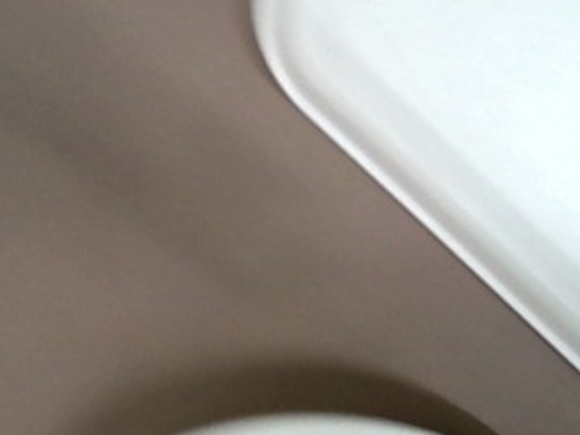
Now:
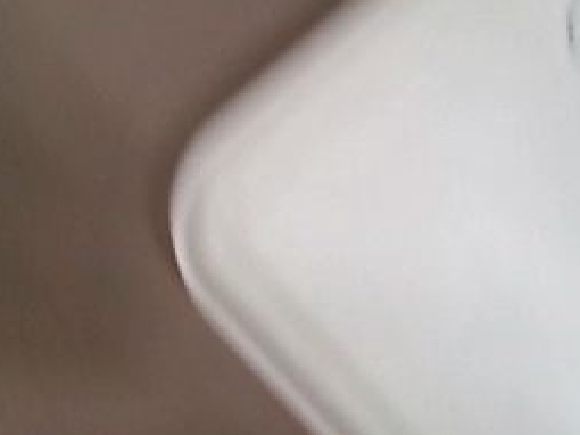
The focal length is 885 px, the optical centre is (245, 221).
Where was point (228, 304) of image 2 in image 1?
[325, 103]
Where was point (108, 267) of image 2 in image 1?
[199, 80]
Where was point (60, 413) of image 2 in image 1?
[167, 237]
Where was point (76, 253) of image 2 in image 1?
[166, 68]
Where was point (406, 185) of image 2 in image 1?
out of view
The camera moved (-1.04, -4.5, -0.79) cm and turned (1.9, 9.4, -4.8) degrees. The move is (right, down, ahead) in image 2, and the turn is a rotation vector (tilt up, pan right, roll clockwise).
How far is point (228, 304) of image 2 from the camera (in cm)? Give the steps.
In image 1: (325, 103)
Lens distortion: small
Corrected for the turn = (325, 103) rotated by (-1.9, -9.4, 4.8) degrees = (188, 134)
Shift in y = 134 − 304 = -170 px
Pixels from centre = 134 − 221 = -87 px
Depth = (focal length × move down − pixels from centre × move ahead) ÷ shift = (885 × (-4.5) − (-87) × (-0.79)) ÷ (-170) = (-3982.5 − 68.73) ÷ (-170) = -4051.23 ÷ (-170) = 23.8 cm
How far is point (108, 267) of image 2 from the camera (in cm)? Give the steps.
In image 1: (199, 80)
Lens distortion: small
Corrected for the turn = (199, 80) rotated by (-1.9, -9.4, 4.8) degrees = (63, 98)
Shift in y = 98 − 267 = -169 px
Pixels from centre = 98 − 221 = -123 px
Depth = (focal length × move down − pixels from centre × move ahead) ÷ shift = (885 × (-4.5) − (-123) × (-0.79)) ÷ (-169) = (-3982.5 − 97.17) ÷ (-169) = -4079.67 ÷ (-169) = 24.1 cm
